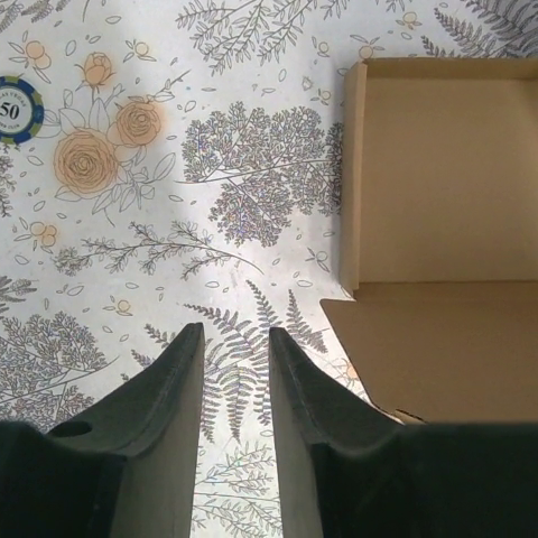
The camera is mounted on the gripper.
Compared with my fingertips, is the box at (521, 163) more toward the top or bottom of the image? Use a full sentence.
The box at (521, 163) is closer to the top edge than the fingertips.
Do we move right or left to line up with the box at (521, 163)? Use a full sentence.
With respect to the fingers, the box at (521, 163) is located on the right.
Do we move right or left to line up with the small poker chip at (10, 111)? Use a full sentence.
With respect to the fingers, the small poker chip at (10, 111) is located on the left.
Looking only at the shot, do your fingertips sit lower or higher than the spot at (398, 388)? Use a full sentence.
The fingertips are higher in the shot.
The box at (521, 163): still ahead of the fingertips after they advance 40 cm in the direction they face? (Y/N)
N
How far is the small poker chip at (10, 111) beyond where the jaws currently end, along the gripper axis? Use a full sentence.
Moving straight along its axis, the tool tip reaches the level of the small poker chip at (10, 111) after 18.0 cm.
